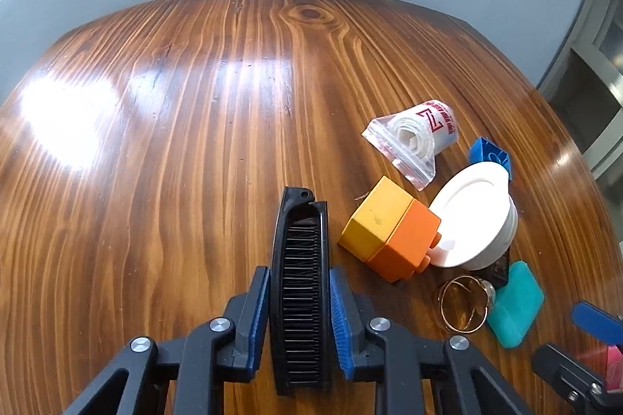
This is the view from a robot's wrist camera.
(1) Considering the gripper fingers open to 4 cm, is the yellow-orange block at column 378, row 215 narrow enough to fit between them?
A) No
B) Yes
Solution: B)
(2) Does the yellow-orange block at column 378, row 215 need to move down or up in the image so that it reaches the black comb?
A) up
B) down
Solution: B)
